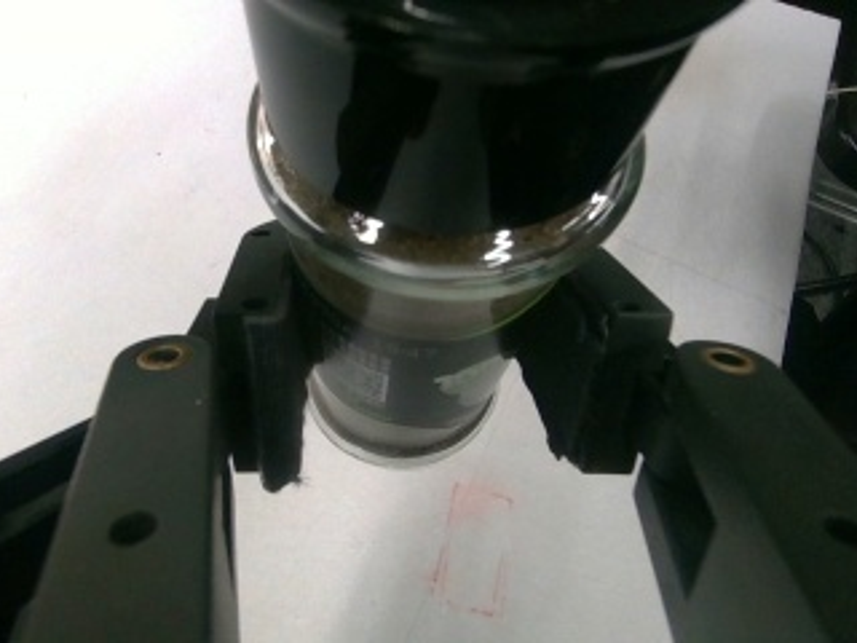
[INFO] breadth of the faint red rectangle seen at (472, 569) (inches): 1
